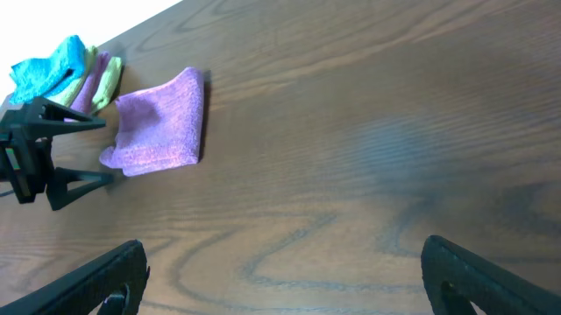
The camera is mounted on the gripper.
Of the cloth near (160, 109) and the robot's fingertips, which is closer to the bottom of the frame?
the robot's fingertips

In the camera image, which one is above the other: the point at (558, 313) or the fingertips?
the fingertips

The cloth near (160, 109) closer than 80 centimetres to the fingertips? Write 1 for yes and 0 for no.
1

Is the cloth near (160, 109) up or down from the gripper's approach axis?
down

